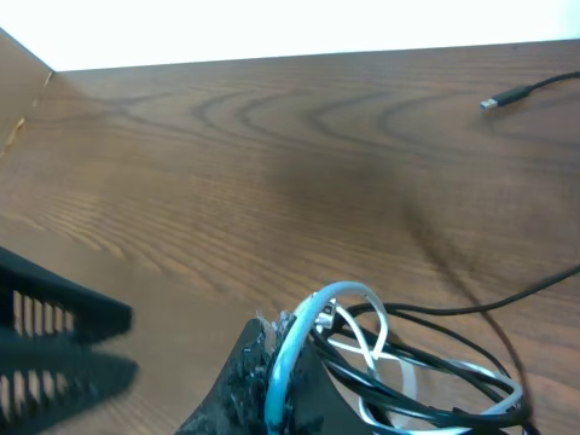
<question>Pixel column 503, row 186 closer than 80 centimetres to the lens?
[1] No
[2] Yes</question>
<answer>2</answer>
